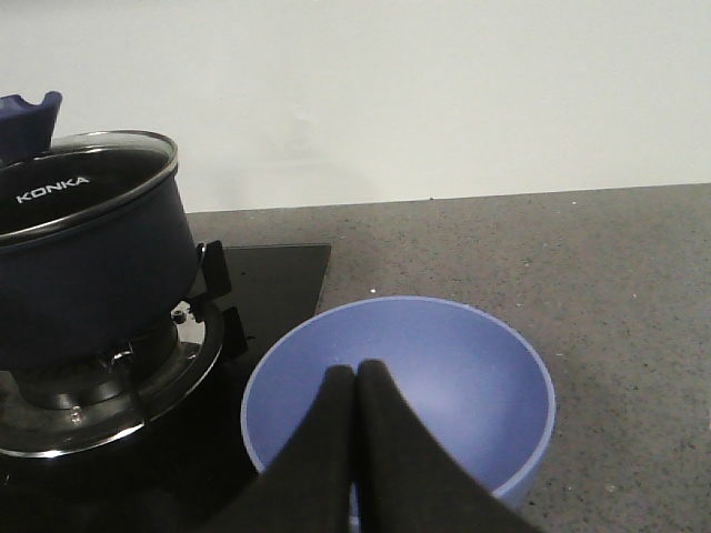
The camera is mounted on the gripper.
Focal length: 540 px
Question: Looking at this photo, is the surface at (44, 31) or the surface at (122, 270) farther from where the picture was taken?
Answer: surface at (44, 31)

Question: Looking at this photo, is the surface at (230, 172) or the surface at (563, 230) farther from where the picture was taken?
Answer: surface at (230, 172)

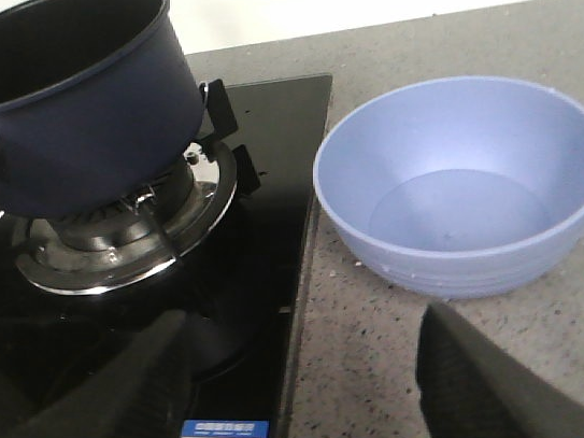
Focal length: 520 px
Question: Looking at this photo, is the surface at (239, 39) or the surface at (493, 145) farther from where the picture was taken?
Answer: surface at (239, 39)

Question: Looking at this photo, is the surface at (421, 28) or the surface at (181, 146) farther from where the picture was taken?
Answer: surface at (421, 28)

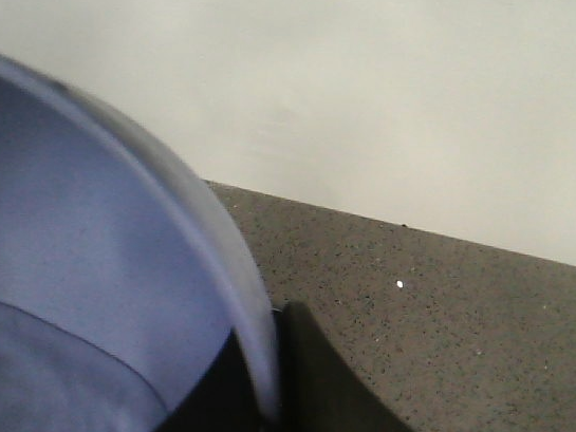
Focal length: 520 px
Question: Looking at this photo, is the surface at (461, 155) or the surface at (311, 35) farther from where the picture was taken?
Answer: surface at (461, 155)

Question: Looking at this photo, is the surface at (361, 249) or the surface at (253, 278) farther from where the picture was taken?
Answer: surface at (361, 249)

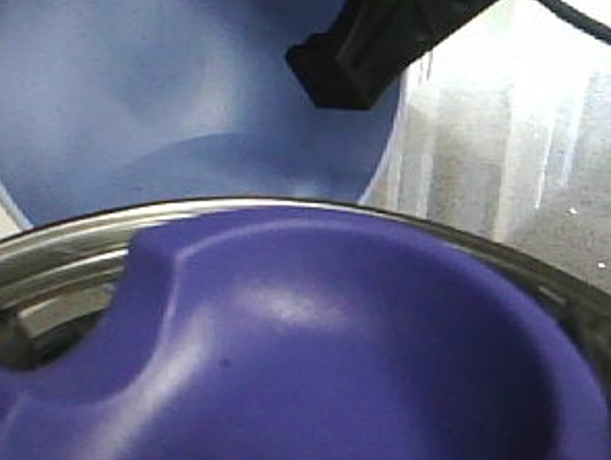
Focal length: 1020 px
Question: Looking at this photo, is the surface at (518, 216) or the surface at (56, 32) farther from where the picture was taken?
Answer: surface at (518, 216)

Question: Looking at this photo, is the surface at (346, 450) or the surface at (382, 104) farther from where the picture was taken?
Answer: surface at (382, 104)

